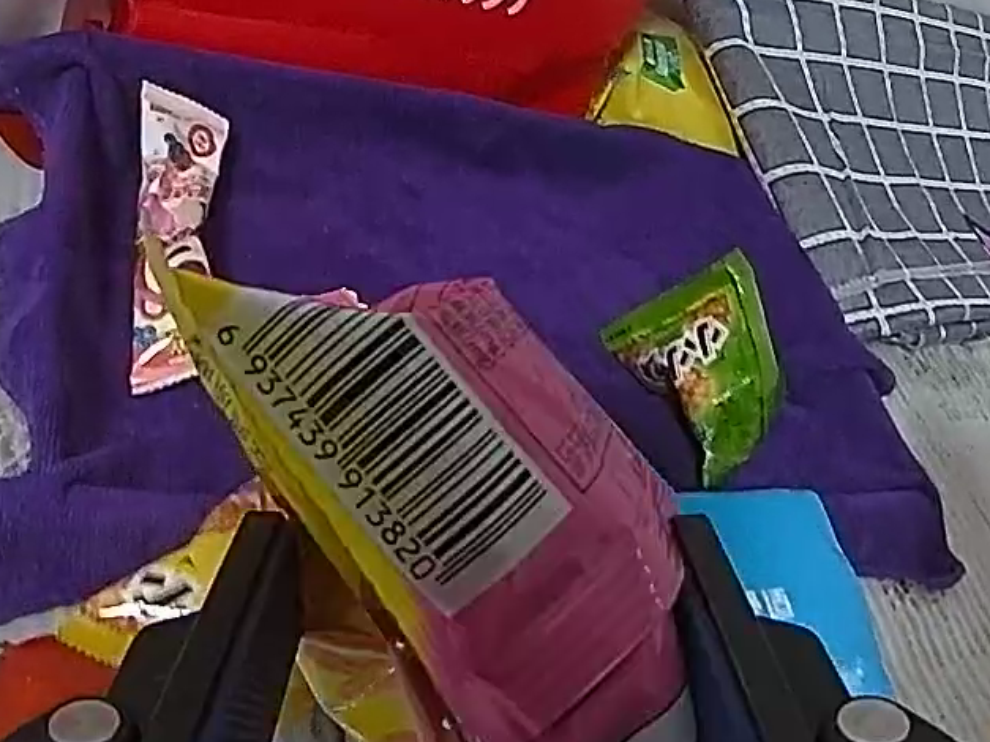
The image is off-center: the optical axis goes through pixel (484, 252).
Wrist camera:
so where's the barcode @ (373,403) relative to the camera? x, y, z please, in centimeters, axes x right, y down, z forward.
[-1.0, 1.2, 10.0]

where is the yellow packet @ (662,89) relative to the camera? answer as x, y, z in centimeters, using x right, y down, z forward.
[9.7, -10.3, 48.2]

